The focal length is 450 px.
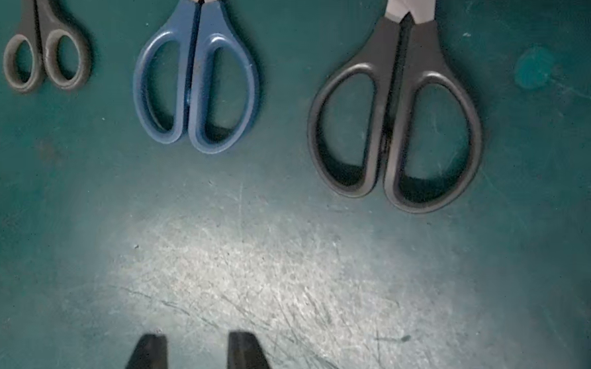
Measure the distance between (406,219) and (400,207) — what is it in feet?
0.035

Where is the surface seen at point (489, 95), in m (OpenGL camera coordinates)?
(0.073, 0.035, -0.200)

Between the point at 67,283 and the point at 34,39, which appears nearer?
the point at 34,39

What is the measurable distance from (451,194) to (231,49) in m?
0.107

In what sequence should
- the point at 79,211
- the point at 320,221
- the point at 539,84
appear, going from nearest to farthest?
the point at 539,84
the point at 320,221
the point at 79,211

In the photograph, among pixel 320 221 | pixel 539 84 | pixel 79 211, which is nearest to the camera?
pixel 539 84

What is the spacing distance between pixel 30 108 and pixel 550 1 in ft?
0.860

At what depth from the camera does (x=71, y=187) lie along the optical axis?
249mm

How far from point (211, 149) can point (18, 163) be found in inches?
5.48

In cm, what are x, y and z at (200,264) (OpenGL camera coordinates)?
(-5.2, -3.9, -24.1)

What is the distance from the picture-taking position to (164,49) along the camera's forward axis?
0.221 meters

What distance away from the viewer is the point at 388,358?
230mm

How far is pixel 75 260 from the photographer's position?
10.15 inches

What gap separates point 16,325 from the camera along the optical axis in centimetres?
27.9

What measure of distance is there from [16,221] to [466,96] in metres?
0.261

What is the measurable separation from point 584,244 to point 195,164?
160 mm

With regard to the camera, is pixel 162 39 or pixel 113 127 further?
pixel 113 127

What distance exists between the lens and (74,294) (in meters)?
0.263

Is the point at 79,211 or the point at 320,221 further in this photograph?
the point at 79,211

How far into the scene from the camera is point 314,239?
0.740 ft

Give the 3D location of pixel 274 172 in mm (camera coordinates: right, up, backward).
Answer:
(-12, 6, -223)

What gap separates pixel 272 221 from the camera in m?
0.228

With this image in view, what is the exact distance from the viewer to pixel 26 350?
28.0 centimetres
